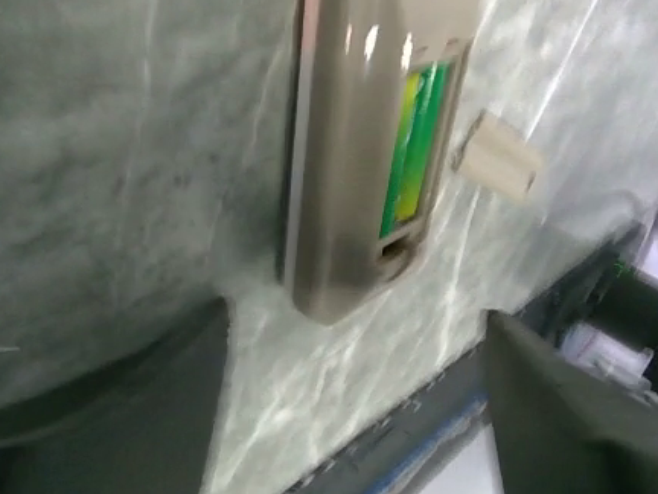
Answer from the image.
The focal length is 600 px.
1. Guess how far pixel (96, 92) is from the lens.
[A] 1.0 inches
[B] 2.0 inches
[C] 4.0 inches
C
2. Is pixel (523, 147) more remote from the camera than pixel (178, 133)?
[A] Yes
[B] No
A
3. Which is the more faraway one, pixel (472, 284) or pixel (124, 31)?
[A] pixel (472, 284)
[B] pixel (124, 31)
A
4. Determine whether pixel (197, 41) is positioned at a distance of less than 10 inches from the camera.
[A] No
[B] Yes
B
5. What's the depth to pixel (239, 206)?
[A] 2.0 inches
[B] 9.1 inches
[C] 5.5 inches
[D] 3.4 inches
C
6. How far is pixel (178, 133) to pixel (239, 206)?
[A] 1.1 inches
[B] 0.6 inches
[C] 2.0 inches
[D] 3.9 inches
A
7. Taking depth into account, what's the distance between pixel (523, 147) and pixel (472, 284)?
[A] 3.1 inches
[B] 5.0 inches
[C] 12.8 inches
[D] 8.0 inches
A
